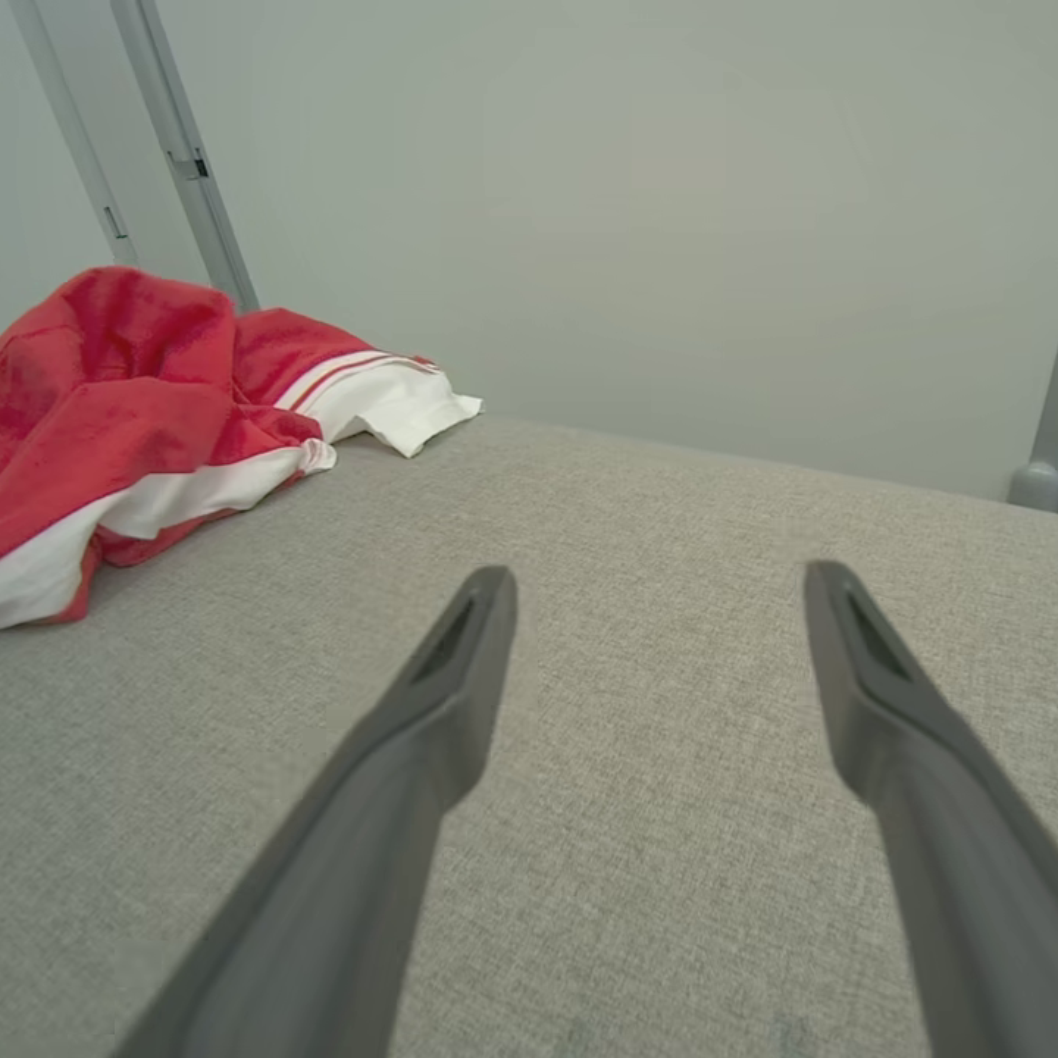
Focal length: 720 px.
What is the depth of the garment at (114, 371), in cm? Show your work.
Actual size ≈ 13.5 cm
Opposite edges: (70, 280), (192, 531)
Size in pixels = sqrt((192 - 70)^2 + (531 - 280)^2) = 279 px
Depth = focal length * actual size / size in pixels = 720 * 13.5 / 279 = 34.8 cm
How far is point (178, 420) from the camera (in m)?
0.34
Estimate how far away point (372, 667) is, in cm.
25.8
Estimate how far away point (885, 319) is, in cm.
58.0
